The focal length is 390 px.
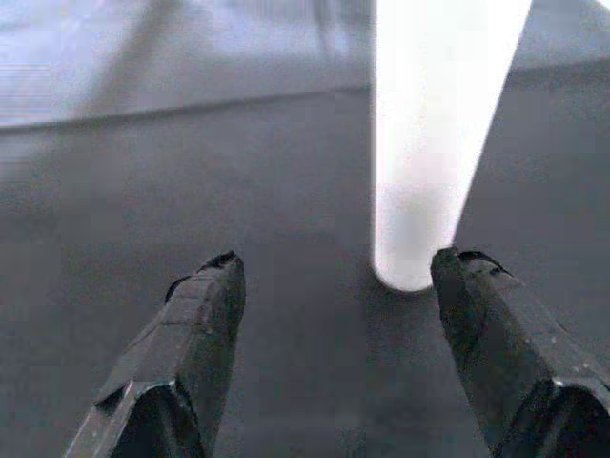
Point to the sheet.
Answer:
[191, 191]

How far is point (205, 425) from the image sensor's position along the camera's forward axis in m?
0.066

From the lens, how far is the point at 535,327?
0.065 metres

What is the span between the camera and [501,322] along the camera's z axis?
0.226 feet

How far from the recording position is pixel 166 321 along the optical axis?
0.223 feet

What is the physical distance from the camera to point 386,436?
0.128 meters

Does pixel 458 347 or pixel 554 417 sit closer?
pixel 554 417

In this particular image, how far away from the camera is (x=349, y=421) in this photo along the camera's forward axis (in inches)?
5.18

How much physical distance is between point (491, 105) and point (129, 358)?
0.366 ft

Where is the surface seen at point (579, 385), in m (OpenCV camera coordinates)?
(0.040, 0.023, 0.056)

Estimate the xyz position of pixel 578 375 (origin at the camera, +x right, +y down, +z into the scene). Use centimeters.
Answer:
(4.1, 2.2, 5.7)

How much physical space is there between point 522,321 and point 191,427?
5.8 centimetres

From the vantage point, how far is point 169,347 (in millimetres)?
63

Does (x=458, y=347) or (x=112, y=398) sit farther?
(x=458, y=347)

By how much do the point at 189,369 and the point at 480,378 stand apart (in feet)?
0.179

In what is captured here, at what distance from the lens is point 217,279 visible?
0.083 metres
